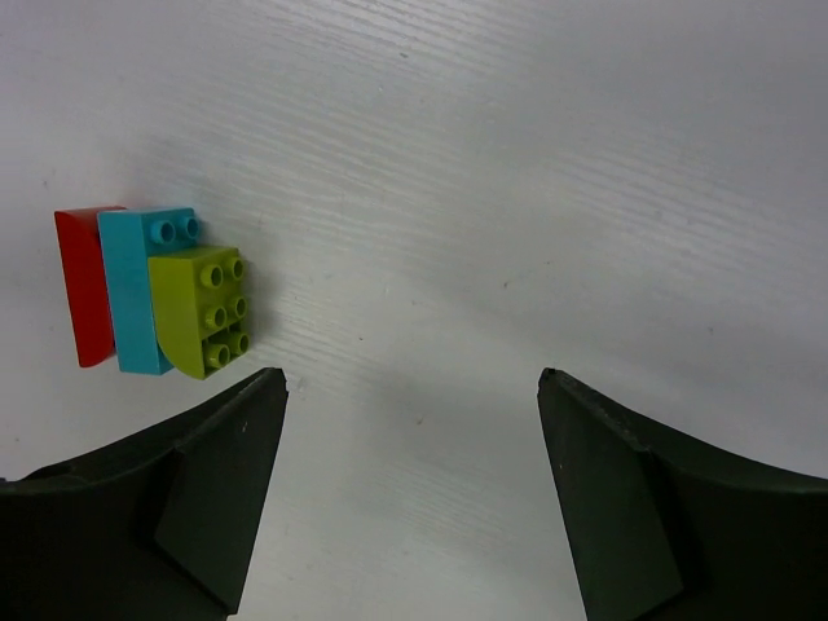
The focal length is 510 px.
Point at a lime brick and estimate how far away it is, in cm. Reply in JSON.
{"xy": [199, 303], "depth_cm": 18.8}
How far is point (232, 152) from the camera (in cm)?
20.2
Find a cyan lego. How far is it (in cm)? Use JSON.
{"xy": [136, 236], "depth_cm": 18.4}
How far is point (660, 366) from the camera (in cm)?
18.9
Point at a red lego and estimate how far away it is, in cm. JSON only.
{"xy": [79, 239], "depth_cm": 19.0}
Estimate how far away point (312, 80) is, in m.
0.188
